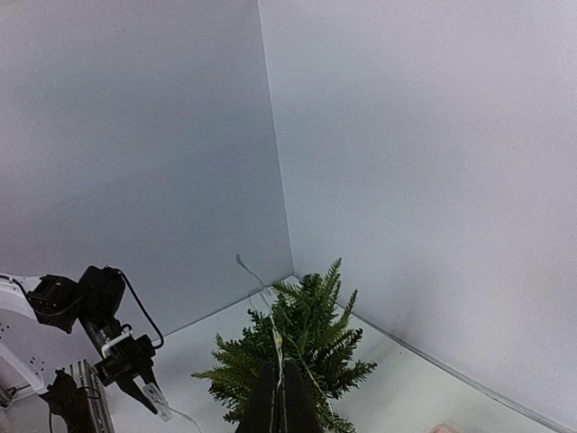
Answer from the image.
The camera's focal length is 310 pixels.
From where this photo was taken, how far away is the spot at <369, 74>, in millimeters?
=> roughly 568 millimeters
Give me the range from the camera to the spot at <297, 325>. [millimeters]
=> roughly 338 millimeters
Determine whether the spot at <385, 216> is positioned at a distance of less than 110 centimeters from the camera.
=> yes
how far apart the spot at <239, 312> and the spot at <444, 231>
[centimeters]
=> roughly 63.6 centimeters
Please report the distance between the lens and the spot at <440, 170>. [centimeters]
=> roughly 51.7 centimeters
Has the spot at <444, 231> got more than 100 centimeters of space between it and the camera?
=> no
